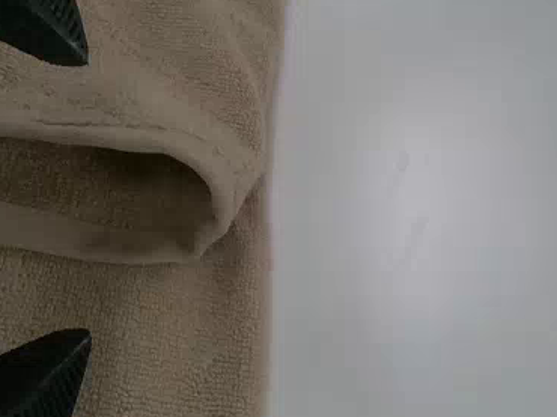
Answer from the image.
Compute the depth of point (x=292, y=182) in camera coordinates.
Depth: 29.9 centimetres.
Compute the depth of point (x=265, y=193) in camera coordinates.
Depth: 27.4 centimetres.
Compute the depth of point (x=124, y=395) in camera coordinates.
Depth: 21.5 centimetres.
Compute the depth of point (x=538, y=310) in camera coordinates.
Depth: 33.0 centimetres.
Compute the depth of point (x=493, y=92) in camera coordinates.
Depth: 40.9 centimetres.
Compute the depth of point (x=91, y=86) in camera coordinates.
Depth: 25.0 centimetres.
